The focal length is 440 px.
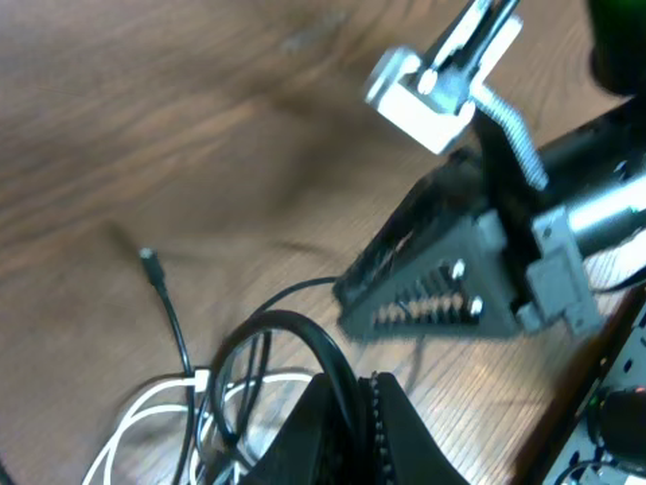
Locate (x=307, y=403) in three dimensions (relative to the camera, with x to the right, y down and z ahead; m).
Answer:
(-0.003, 0.028, 0.078)

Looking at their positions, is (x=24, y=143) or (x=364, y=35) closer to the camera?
(x=24, y=143)

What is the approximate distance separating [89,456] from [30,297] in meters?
0.111

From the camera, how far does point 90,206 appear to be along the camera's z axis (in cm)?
32.8

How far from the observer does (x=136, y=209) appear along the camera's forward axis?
0.337 meters

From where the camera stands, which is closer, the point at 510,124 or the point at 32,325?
the point at 510,124

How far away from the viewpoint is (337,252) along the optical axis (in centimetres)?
37.4

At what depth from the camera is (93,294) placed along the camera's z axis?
0.314 m

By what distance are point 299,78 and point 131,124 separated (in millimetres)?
151

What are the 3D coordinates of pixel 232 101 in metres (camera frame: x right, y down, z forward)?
(-0.077, -0.121, 0.382)

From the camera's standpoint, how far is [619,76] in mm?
162

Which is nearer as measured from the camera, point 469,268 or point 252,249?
point 469,268

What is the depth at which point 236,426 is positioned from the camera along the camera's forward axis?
317mm

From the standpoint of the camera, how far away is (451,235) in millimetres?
171

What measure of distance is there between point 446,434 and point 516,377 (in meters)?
0.090

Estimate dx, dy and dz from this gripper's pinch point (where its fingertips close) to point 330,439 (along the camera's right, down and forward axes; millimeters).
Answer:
(-5, 1, -18)

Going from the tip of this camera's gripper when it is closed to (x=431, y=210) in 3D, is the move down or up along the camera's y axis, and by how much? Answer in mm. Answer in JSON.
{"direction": "up", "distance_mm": 48}

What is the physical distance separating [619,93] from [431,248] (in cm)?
10.0

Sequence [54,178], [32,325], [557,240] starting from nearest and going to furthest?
[557,240] → [32,325] → [54,178]

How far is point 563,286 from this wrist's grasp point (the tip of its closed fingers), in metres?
0.114

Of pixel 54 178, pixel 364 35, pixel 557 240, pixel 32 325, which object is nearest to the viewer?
pixel 557 240

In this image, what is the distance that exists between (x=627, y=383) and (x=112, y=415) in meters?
0.439

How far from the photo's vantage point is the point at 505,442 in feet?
1.225

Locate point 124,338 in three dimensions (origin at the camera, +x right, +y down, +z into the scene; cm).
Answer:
(-13.7, 6.7, 31.3)

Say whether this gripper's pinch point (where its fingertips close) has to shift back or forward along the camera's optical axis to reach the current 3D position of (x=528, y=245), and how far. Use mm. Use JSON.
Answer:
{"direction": "forward", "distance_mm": 69}

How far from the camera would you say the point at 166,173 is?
350mm

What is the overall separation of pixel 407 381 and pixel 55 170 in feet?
1.032
